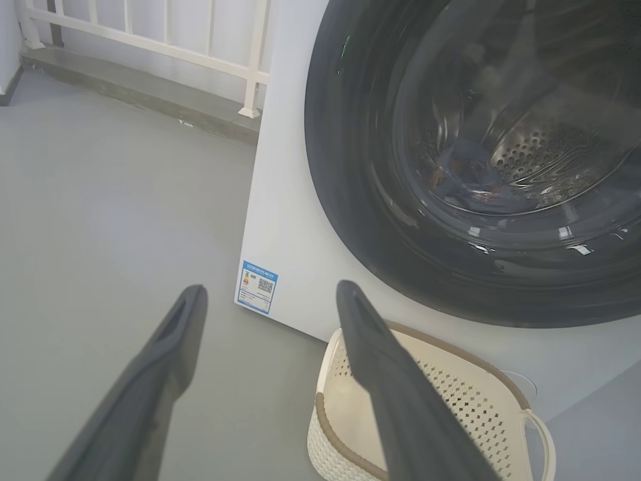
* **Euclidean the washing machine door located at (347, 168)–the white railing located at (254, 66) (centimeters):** 79.7
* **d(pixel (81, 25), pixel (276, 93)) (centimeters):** 121.2
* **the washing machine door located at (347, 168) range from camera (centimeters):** 37.9
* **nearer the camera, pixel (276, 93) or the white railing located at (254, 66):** pixel (276, 93)
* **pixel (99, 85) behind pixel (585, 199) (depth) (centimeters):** 71.5
